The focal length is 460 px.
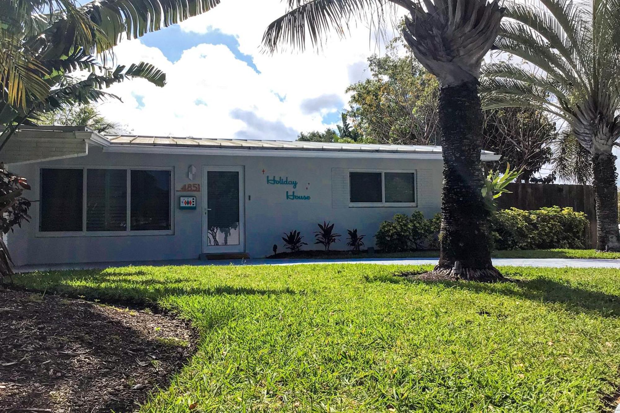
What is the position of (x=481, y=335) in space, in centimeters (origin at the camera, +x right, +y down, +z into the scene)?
(155, 116, 412)

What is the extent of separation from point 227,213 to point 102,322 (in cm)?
783

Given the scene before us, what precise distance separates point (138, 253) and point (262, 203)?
338 centimetres

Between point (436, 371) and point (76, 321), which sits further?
point (76, 321)

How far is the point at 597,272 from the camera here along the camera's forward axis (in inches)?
325

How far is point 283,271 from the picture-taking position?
27.6ft

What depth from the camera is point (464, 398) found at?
2930 mm

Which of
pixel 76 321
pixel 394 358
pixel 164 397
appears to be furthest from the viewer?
pixel 76 321

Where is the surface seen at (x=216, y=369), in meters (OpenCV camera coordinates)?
(-0.68, 1.18, 3.31)

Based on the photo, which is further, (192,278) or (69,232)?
(69,232)

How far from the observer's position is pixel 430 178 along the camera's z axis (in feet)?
45.3

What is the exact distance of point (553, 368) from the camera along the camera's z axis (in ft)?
11.1

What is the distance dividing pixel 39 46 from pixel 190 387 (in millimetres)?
6449

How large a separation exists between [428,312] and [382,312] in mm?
506

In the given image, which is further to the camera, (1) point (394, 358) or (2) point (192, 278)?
(2) point (192, 278)

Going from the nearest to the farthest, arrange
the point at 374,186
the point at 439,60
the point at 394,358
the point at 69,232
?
the point at 394,358 < the point at 439,60 < the point at 69,232 < the point at 374,186

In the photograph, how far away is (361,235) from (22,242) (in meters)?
8.46

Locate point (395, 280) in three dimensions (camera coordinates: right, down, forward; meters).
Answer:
(1.33, 1.14, 7.08)

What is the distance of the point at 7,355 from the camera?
3.33 m

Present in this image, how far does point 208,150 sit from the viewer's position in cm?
1102

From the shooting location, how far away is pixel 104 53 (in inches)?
267

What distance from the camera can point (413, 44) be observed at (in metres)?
7.38

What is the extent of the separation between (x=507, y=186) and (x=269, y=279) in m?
10.9
